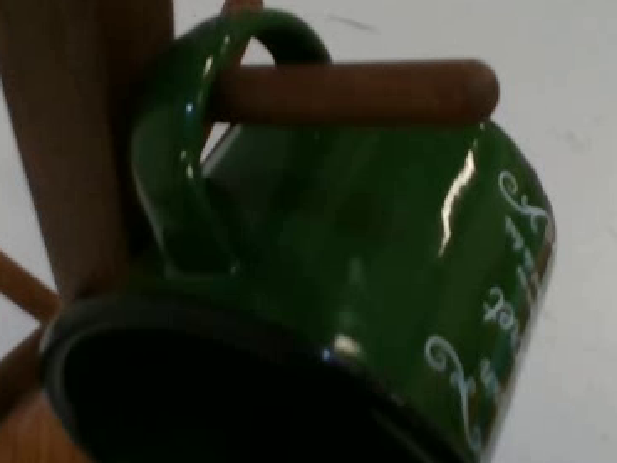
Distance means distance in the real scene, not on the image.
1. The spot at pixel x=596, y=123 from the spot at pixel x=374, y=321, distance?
~40.2 centimetres
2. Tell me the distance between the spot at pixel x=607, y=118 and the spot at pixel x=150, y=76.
~41.4 centimetres
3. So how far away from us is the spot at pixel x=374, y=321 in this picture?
~16.3 centimetres
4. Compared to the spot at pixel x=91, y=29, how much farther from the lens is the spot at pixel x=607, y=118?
~38.6 centimetres
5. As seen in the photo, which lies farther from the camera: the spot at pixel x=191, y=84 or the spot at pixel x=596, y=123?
the spot at pixel x=596, y=123
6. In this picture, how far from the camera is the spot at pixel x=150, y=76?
~16.6 centimetres
